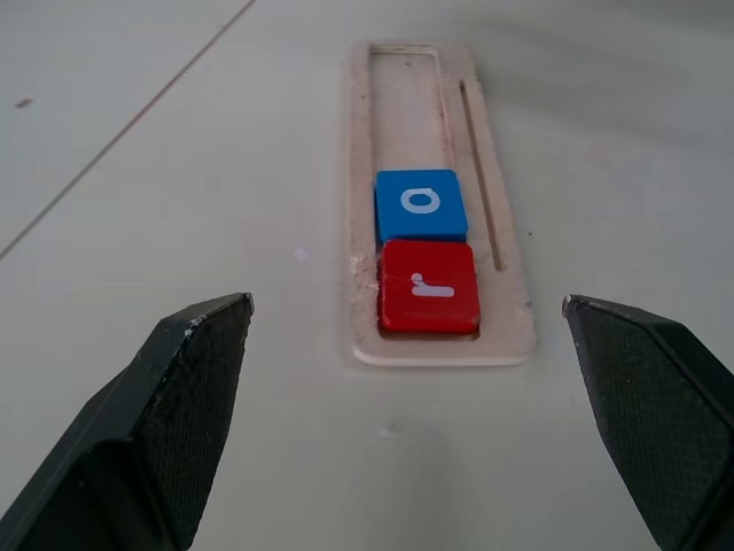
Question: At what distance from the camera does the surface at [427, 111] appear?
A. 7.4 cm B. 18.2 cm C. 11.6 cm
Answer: B

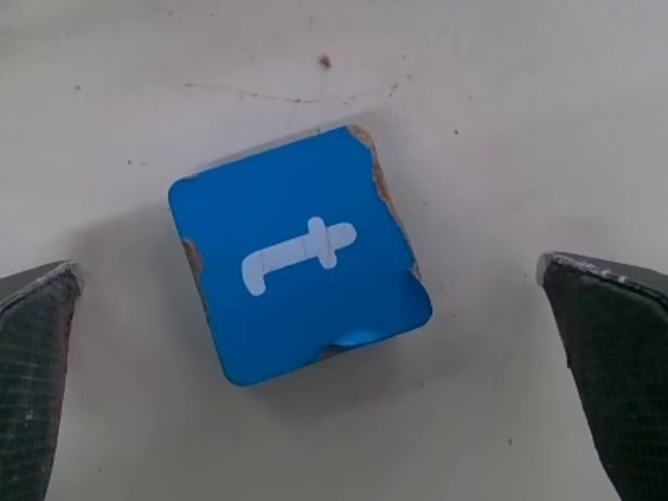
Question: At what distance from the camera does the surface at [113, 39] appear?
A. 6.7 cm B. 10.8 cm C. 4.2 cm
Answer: B

